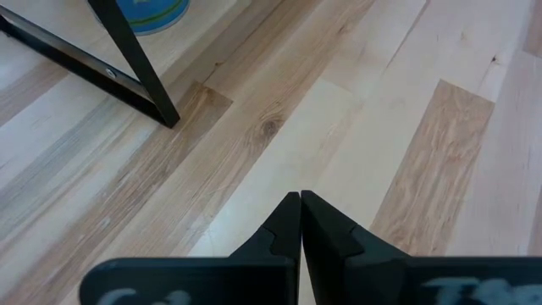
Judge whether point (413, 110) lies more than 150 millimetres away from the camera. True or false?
true

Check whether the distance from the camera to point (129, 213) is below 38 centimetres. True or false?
true

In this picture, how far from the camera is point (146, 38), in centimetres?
18.1 centimetres

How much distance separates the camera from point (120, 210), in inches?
7.0 inches

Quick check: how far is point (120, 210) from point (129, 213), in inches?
0.3 inches

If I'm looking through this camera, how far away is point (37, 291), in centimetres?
15.7 centimetres

